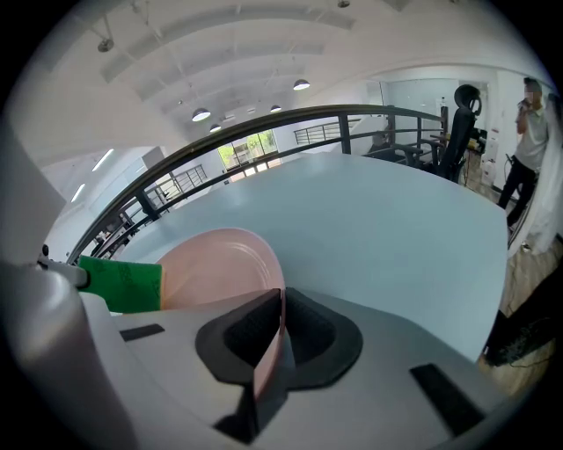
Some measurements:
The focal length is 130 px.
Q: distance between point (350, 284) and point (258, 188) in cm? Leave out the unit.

40.5

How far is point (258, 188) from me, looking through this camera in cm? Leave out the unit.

44.8

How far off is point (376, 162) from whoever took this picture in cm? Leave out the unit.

38.4

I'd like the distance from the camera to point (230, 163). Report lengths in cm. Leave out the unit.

619.6

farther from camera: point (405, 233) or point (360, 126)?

point (360, 126)

